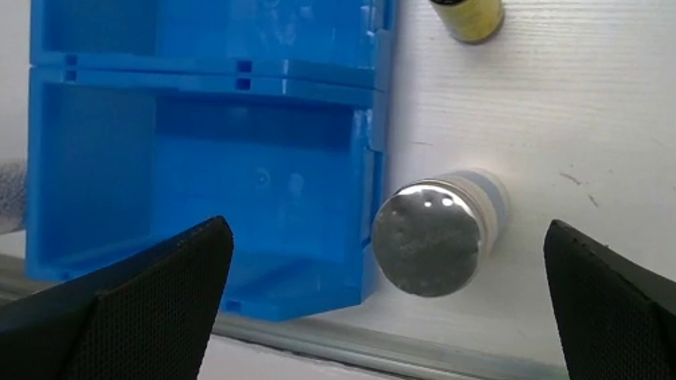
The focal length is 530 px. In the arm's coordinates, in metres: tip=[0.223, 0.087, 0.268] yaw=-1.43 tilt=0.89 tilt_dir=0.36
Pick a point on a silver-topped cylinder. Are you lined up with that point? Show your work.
Silver-topped cylinder: at (436, 230)
Spot straight below the gripper: (455, 198)
Error right in the image ≈ -0.009 m
Error up in the image ≈ -0.015 m
Image right, in the arm's axes = (cos(yaw), sin(yaw)) = (cos(-1.43), sin(-1.43)) = (0.140, -0.990)
Image up, in the arm's axes = (-sin(yaw), cos(yaw)) = (0.990, 0.140)
Move = error right · image right + error up · image up = -0.009 · (0.140, -0.990) + (-0.015) · (0.990, 0.140) = (-0.016, 0.007) m
Target = tip + move = (0.223, 0.087) + (-0.016, 0.007) = (0.207, 0.094) m
Distance to move = √((-0.016)² + 0.007²) = 0.017 m
Lined up (within 0.02 m)? 0.017 < 0.02, so yes
